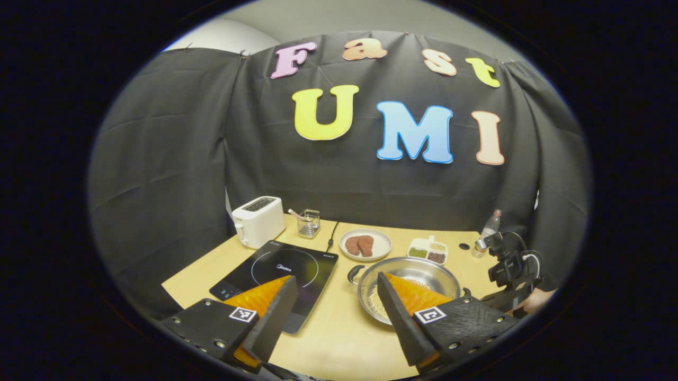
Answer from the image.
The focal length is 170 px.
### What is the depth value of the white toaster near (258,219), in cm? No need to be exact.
62

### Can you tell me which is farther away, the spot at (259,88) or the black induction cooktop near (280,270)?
spot at (259,88)

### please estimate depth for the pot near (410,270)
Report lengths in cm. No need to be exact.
48

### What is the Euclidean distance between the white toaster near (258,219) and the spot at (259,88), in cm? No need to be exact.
93

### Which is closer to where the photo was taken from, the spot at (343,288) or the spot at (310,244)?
spot at (343,288)

